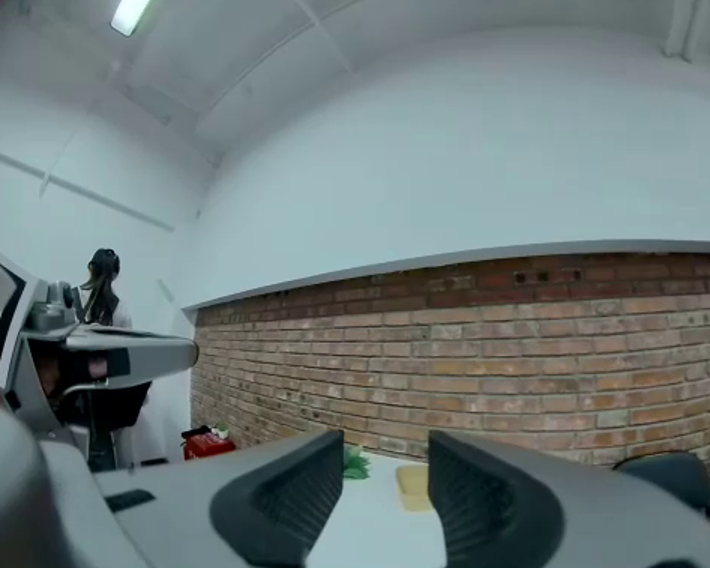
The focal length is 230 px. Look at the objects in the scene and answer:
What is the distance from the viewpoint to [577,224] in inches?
18.02

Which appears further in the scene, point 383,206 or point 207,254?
point 207,254

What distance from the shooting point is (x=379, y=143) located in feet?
3.124

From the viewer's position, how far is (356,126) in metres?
1.087

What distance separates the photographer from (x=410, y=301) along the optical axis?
0.803 metres

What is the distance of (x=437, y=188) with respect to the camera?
0.726m

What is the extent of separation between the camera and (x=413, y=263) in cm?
73.4

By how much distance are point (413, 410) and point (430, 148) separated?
97.2cm

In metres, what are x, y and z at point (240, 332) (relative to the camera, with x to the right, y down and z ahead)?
(-0.714, 0.284, 1.332)

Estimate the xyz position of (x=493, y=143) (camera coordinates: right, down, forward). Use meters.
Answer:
(0.467, -0.518, 0.669)

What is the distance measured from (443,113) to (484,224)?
0.599 meters

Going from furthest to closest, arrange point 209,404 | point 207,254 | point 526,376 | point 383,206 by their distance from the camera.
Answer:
point 207,254 > point 209,404 > point 383,206 > point 526,376

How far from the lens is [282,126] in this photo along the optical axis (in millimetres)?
1605

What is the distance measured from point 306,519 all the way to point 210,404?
1.807 meters

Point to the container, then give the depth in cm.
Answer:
[415, 484], 44.4 cm

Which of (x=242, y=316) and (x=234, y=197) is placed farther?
(x=234, y=197)

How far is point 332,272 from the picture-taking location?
87.1 cm

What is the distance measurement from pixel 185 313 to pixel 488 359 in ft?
7.283
